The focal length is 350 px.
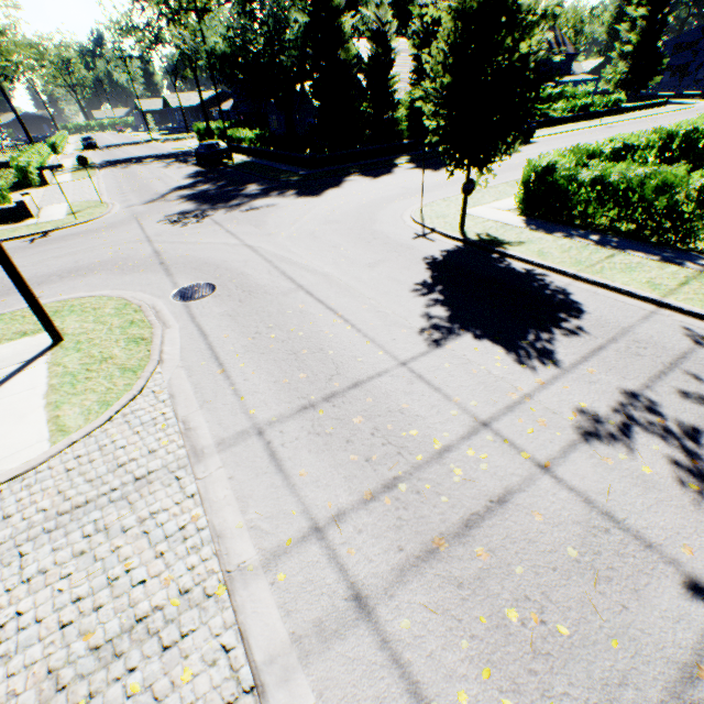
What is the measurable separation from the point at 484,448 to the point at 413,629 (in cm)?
230

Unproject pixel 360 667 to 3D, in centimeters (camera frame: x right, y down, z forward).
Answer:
(7, 267, 298)

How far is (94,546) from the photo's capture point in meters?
3.95

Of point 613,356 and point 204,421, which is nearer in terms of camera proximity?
point 204,421

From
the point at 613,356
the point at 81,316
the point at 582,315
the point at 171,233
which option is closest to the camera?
the point at 613,356

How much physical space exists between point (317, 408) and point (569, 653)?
12.6ft

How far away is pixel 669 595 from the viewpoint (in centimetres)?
325

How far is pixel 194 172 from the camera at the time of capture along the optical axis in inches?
1072

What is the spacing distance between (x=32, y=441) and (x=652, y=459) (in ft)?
28.1

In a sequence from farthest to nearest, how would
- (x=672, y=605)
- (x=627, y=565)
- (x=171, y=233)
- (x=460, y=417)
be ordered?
1. (x=171, y=233)
2. (x=460, y=417)
3. (x=627, y=565)
4. (x=672, y=605)

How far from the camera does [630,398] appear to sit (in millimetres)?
5242

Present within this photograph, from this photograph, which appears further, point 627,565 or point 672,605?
point 627,565

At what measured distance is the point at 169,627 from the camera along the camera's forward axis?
329 cm

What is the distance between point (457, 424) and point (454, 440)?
0.31m

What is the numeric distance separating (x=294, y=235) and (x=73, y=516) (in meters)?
10.5

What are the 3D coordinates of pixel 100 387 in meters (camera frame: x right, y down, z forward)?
(-4.41, 0.63, 6.18)

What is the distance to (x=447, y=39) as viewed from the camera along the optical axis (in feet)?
29.6

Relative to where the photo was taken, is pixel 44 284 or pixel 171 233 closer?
pixel 44 284

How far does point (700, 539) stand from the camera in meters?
3.62

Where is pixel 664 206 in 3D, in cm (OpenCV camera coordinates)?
(804, -375, 905)

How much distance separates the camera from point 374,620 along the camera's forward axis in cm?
324

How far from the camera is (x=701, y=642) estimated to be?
2.96 m

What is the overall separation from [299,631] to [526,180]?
13375 millimetres
